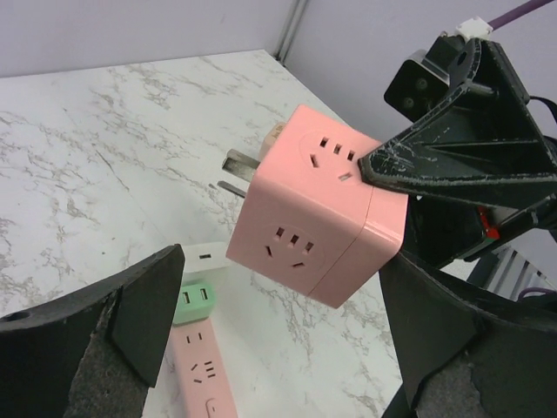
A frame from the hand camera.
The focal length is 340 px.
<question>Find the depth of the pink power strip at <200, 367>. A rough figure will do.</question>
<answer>0.34 m from the camera.</answer>
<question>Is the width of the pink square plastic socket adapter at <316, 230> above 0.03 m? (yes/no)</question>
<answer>Yes.</answer>
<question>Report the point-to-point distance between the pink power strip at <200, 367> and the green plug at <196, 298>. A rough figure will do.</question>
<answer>0.07 m</answer>
